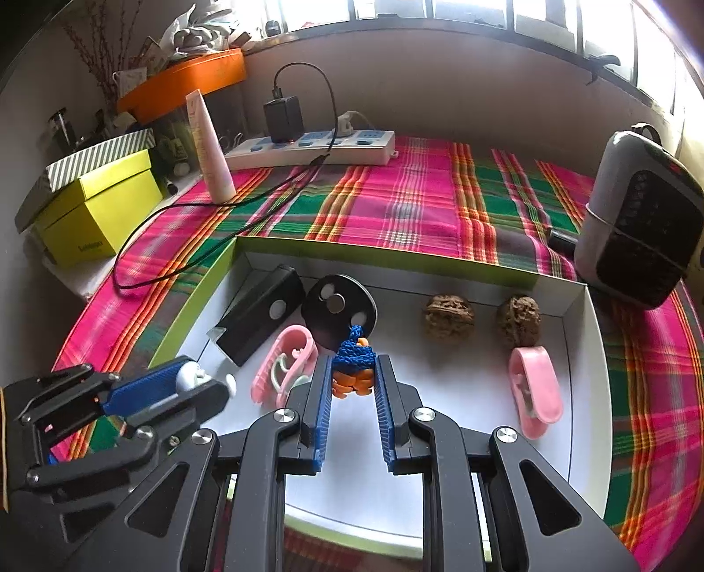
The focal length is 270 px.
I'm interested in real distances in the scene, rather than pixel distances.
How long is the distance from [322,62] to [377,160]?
11.00 inches

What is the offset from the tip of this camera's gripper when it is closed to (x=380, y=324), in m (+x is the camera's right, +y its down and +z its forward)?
(0.017, -0.019, 0.032)

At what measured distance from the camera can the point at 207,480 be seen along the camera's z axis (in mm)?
51

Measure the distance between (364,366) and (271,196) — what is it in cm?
24.2

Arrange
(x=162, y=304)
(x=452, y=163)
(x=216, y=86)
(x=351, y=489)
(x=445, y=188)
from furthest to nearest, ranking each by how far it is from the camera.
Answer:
(x=216, y=86) > (x=452, y=163) > (x=445, y=188) > (x=162, y=304) > (x=351, y=489)

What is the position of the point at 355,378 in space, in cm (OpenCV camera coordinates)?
(0.2, 3.7, 11.7)

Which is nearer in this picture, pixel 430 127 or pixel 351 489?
pixel 351 489

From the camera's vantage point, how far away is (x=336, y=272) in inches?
6.91

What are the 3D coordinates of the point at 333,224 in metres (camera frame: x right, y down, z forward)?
(-0.014, -0.061, 0.230)

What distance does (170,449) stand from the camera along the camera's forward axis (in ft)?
0.250

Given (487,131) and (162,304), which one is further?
(487,131)

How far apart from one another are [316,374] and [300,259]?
0.094 m

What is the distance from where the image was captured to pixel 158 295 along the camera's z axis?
8.04 inches

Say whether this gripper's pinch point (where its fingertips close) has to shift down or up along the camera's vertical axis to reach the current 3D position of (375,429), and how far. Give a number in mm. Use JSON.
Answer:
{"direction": "down", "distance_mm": 30}

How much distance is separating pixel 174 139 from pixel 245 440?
533mm

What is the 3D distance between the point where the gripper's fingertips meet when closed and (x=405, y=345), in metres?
0.038

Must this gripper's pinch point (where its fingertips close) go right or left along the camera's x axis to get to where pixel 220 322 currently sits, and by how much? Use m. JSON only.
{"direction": "left", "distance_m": 0.074}

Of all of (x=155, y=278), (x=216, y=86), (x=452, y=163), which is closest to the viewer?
(x=155, y=278)

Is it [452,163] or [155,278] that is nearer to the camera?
[155,278]

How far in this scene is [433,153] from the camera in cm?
32.2

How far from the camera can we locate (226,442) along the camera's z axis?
6.8 centimetres

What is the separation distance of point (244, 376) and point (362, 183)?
221 millimetres

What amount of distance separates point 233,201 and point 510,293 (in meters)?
0.301

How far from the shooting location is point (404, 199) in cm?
24.9

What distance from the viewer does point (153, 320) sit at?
187 mm

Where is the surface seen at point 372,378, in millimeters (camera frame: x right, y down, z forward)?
(10, 37, 116)

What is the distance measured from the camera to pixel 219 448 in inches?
2.56
